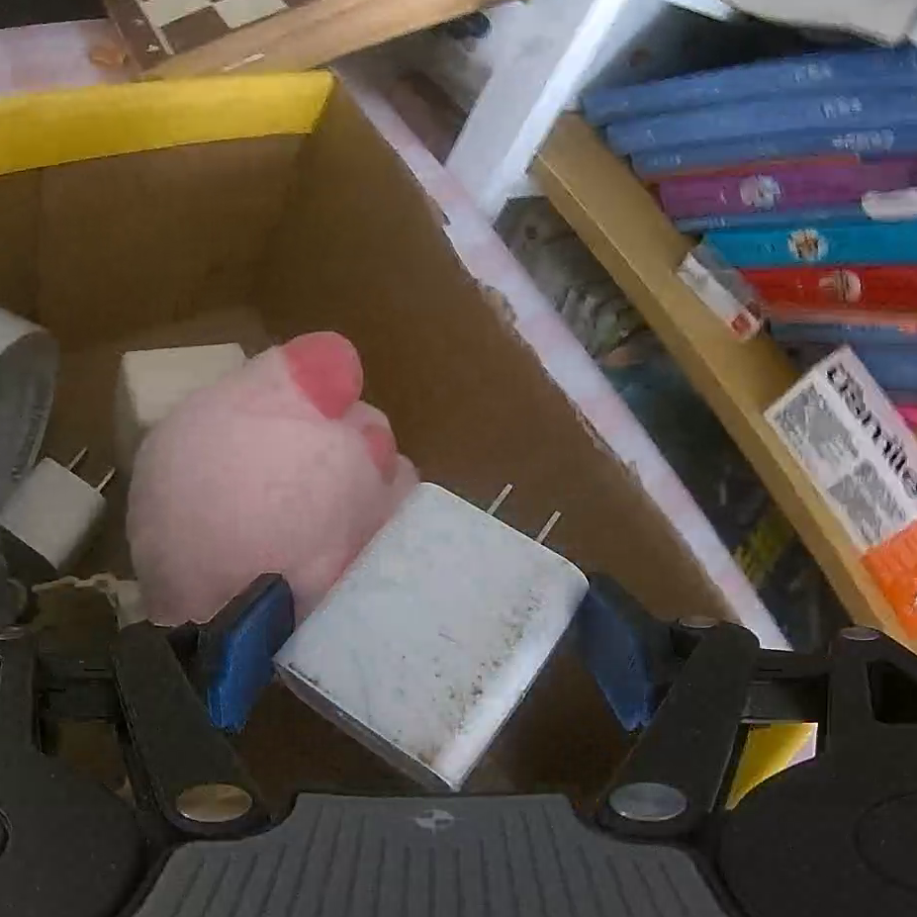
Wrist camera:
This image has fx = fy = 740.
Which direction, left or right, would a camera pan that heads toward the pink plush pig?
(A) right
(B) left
(B) left

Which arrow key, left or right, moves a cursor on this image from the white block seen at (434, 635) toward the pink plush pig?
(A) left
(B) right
(A) left

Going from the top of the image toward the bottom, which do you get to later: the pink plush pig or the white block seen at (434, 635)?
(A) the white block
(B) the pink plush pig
(A) the white block

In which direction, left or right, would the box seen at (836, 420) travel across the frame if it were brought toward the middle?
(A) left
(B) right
(A) left

